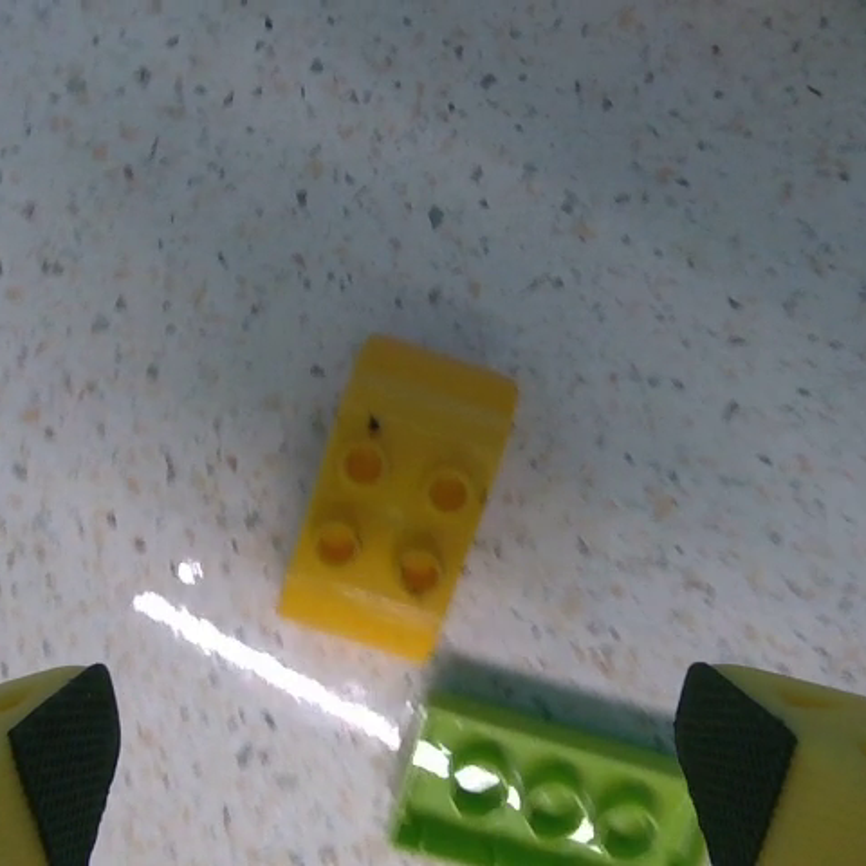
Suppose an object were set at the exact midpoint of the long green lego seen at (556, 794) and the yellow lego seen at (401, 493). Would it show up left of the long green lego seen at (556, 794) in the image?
yes
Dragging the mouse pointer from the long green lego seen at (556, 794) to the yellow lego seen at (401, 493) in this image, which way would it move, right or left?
left
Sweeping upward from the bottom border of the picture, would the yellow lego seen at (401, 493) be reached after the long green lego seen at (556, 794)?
yes
